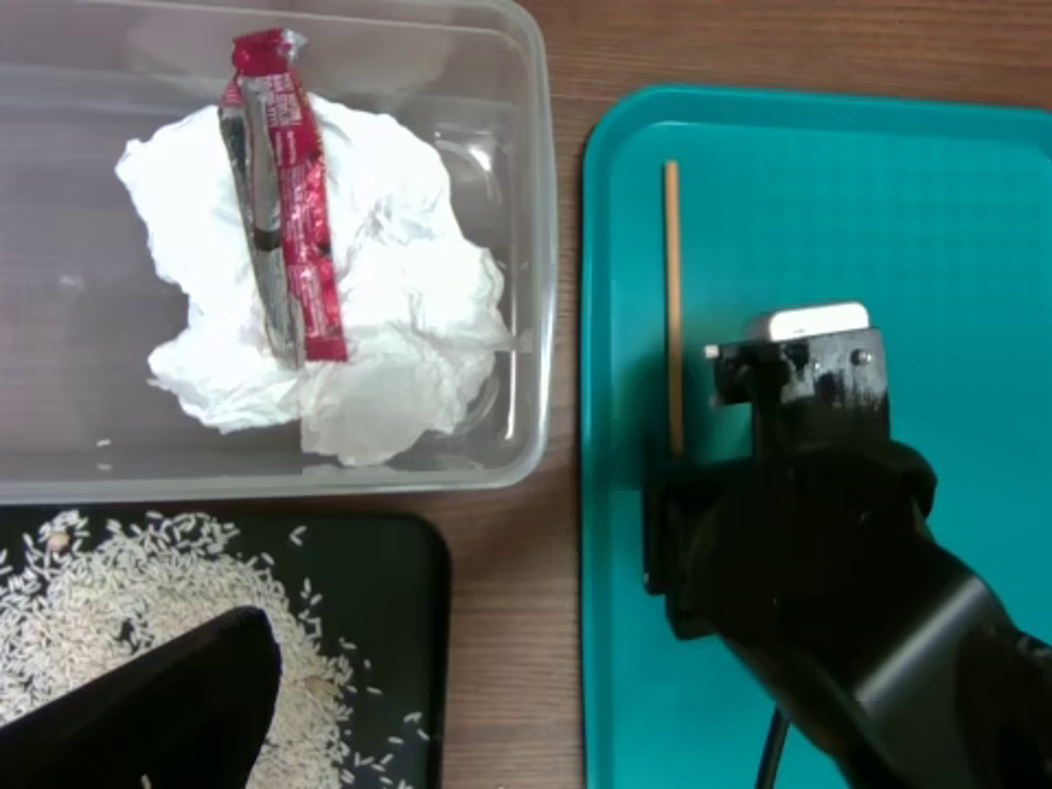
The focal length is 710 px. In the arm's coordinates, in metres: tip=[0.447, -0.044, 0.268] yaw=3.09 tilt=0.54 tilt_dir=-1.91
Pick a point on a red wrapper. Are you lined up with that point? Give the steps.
Red wrapper: pixel (264, 51)
Where the gripper would land: (524, 491)
Error right in the image ≈ -0.101 m
Error up in the image ≈ 0.164 m
Image right, in the arm's axes = (cos(yaw), sin(yaw)) = (cos(3.09), sin(3.09)) = (-0.999, 0.052)
Image up, in the arm's axes = (-sin(yaw), cos(yaw)) = (-0.052, -0.999)
Move = error right * image right + error up * image up = -0.101 * (-0.999, 0.052) + 0.164 * (-0.052, -0.999) = (0.092, -0.169) m
Goal = tip + move = (0.447, -0.044) + (0.092, -0.169) = (0.539, -0.213) m
Distance to move = sqrt(0.092^2 + (-0.169)^2) = 0.192 m
Lined up (within 0.02 m)? 0.192 >= 0.02, so no
